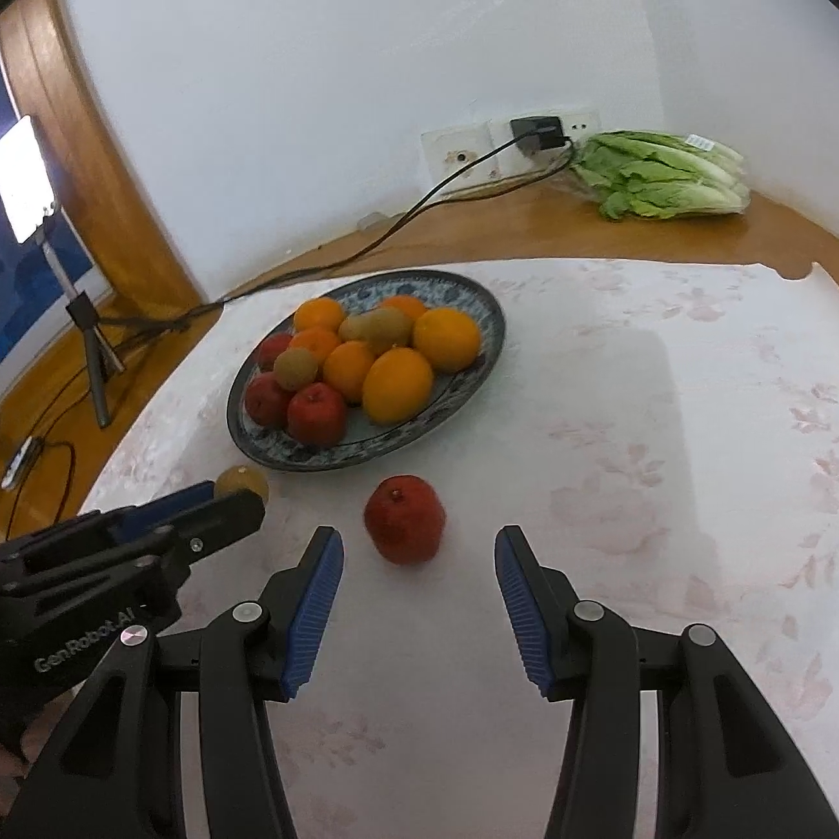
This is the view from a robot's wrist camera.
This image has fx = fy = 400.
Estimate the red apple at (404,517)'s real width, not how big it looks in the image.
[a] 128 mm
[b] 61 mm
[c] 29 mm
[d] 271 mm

c

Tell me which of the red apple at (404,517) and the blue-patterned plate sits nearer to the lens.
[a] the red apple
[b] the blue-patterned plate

a

